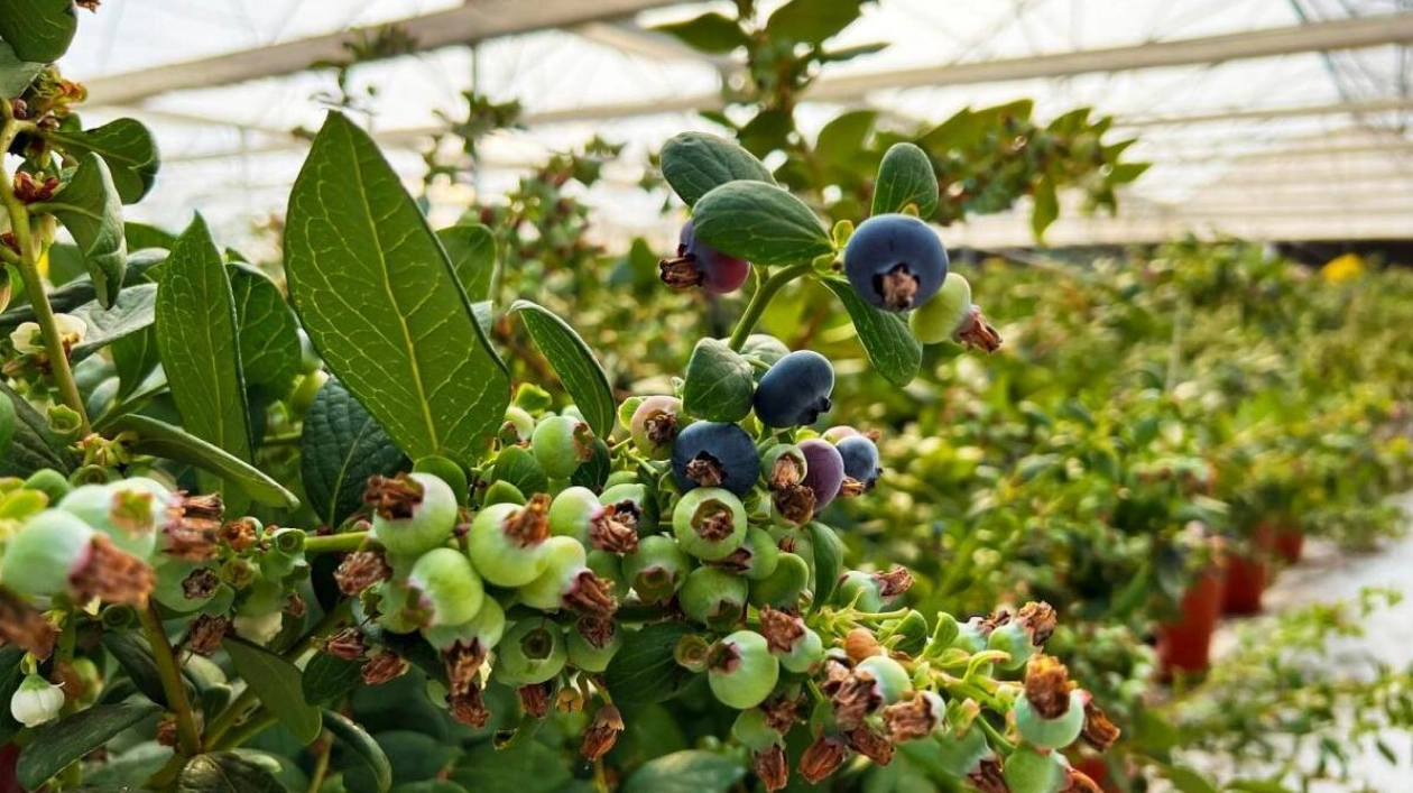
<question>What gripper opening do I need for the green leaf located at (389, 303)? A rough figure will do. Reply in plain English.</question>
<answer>Somewhere near 23 millimetres.</answer>
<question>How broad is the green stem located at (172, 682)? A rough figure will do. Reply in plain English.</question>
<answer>Roughly 3 millimetres.</answer>
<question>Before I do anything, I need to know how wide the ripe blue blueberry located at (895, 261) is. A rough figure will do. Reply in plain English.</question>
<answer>15 millimetres or so.</answer>
